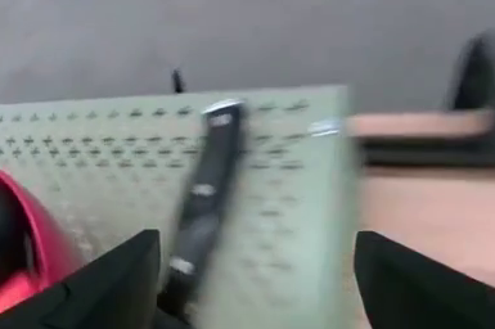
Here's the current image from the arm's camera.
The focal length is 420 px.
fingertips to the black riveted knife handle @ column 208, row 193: 9.3 cm.
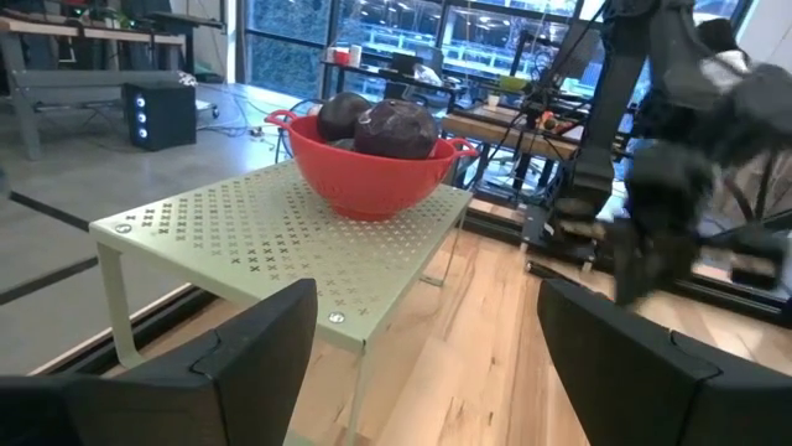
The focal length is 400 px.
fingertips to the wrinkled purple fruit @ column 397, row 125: 20.8 cm.
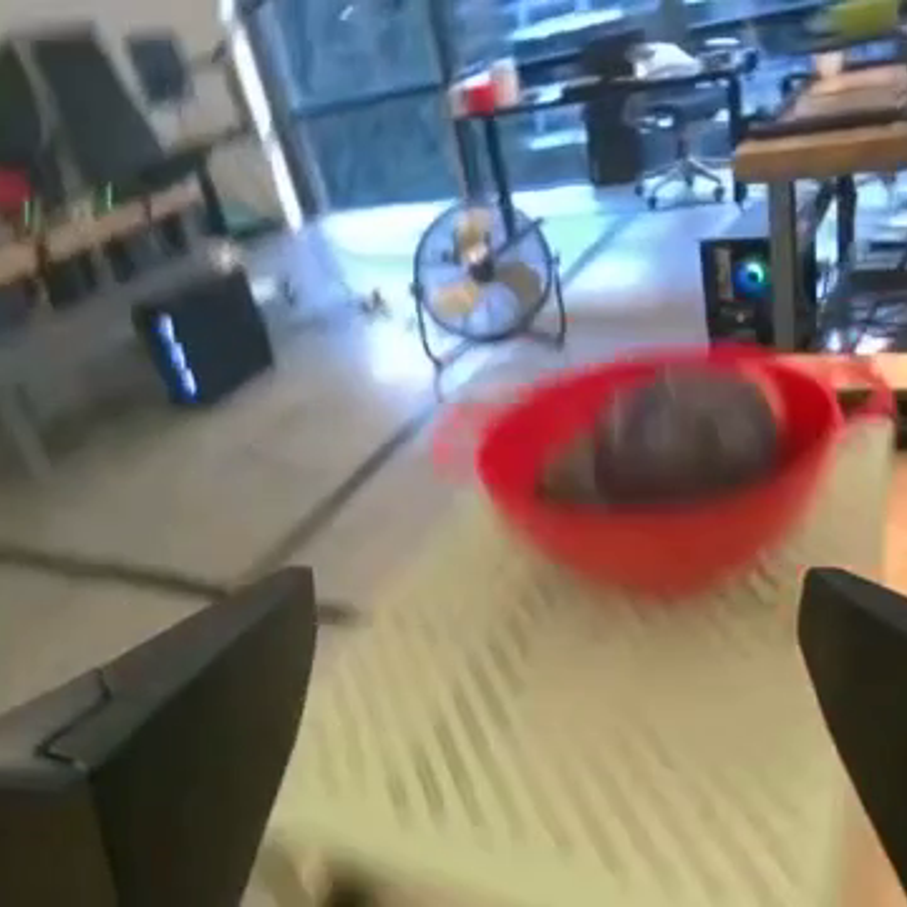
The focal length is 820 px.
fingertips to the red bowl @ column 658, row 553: 19.1 cm.
